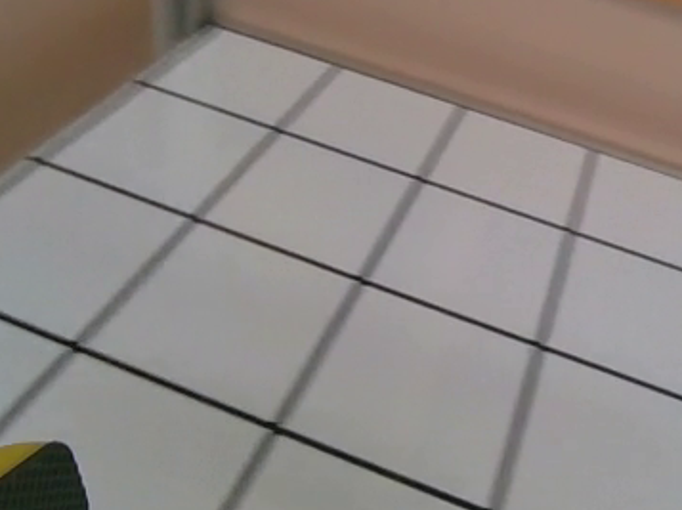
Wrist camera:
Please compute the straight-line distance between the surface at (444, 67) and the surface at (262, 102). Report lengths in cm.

About 14.7 cm.

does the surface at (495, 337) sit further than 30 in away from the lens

No.

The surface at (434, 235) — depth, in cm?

About 43.9 cm.

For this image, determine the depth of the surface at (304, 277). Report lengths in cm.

About 40.5 cm.

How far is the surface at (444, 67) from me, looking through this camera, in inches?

About 22.5 in.

